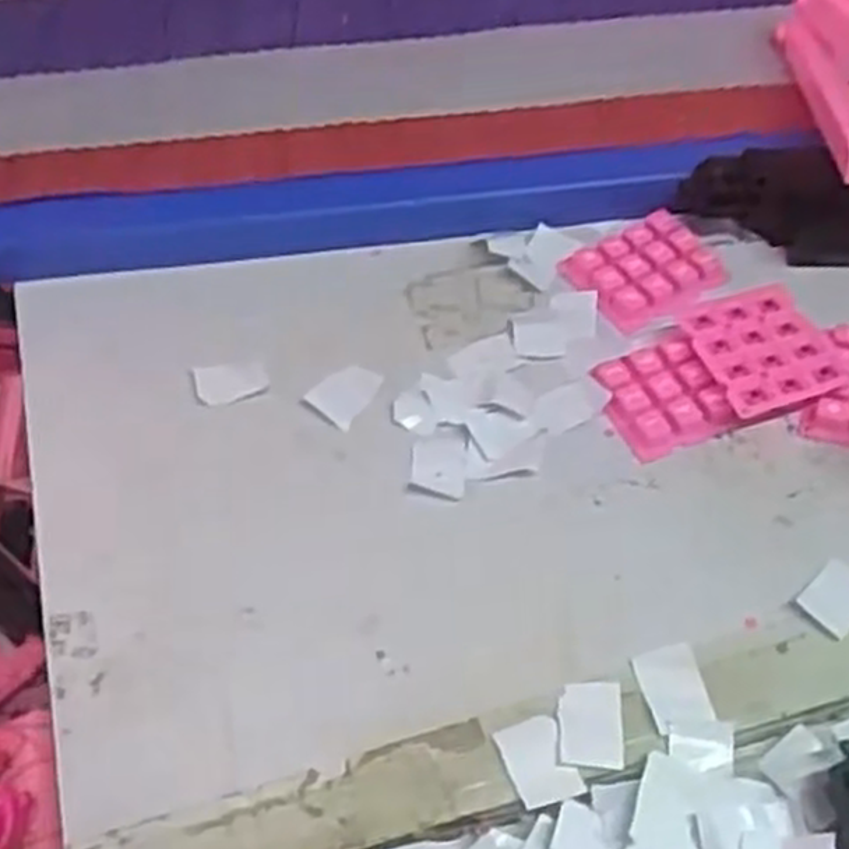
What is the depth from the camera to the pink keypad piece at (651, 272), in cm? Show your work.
Edge pixels: (574, 289), (692, 230)
True span parallel to the image plane ≈ 5.7 cm
Span in the image = sqrt((692 - 574)^2 + (289 - 230)^2) = 132 px
Focal length ≈ 1090 px
Distance from the camera = focal length * true span / span in the image = 1090 * 5.7 / 132 = 47.1 cm
